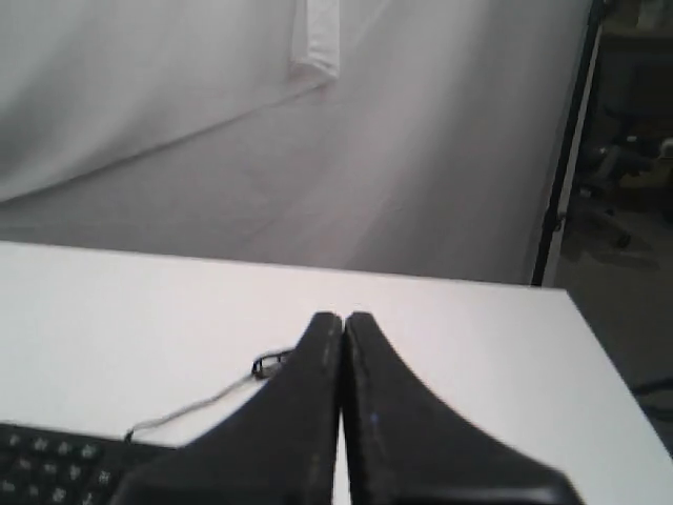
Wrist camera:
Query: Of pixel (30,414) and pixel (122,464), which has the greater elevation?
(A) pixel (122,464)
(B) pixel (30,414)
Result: A
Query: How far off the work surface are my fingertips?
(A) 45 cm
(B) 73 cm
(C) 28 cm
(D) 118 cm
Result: C
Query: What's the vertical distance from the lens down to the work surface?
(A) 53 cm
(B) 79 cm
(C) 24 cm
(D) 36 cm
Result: D
